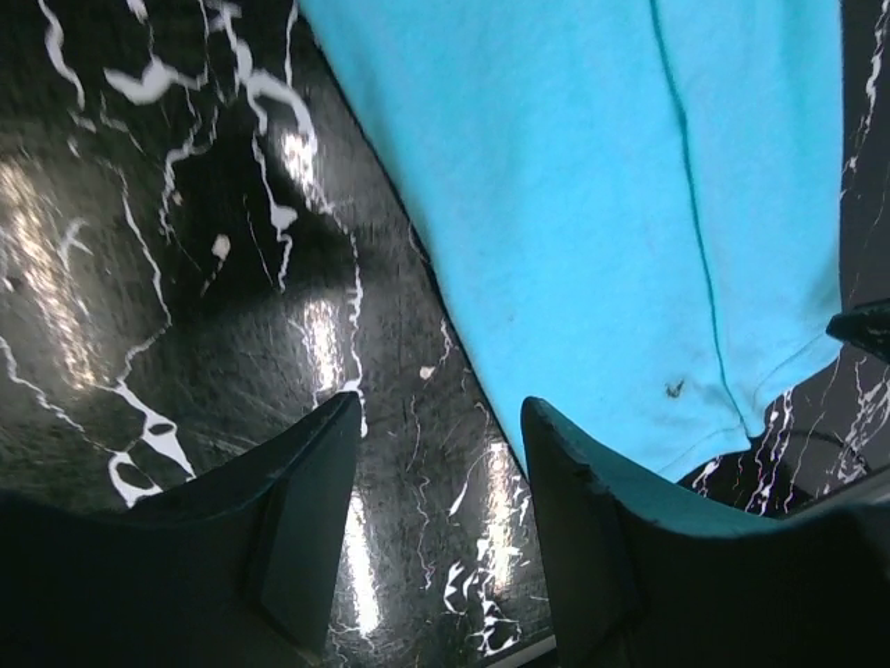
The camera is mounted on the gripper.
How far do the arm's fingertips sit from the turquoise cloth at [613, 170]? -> 12.9cm
